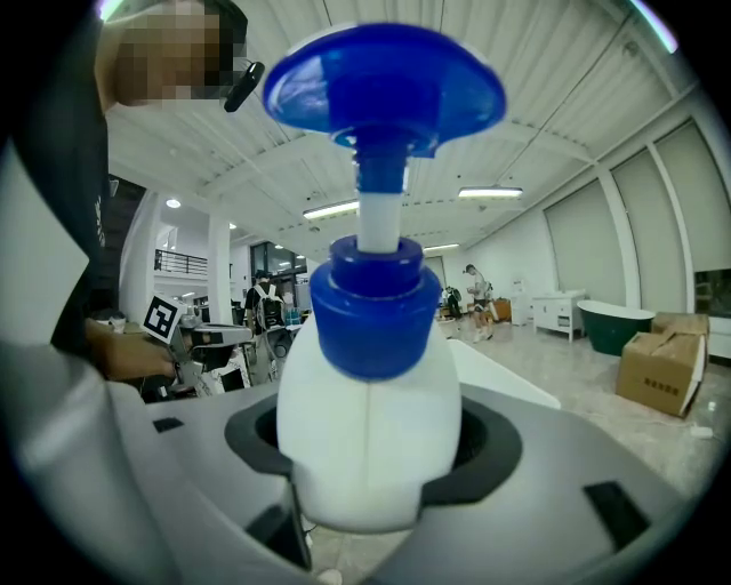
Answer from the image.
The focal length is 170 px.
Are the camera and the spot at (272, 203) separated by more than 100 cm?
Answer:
yes
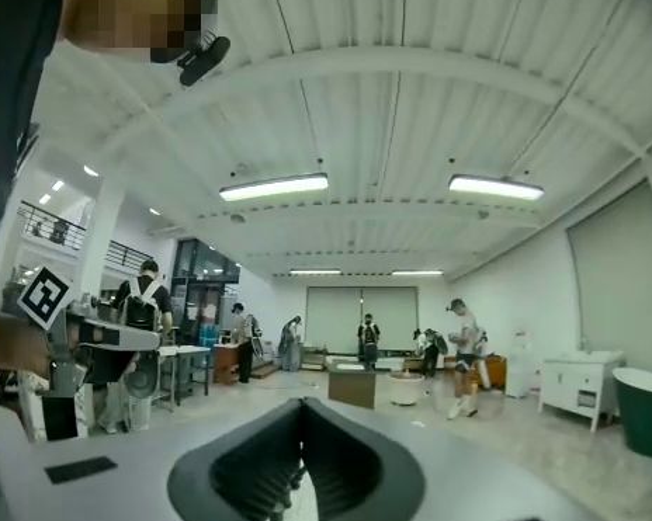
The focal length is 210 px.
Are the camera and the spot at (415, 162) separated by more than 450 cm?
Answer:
no
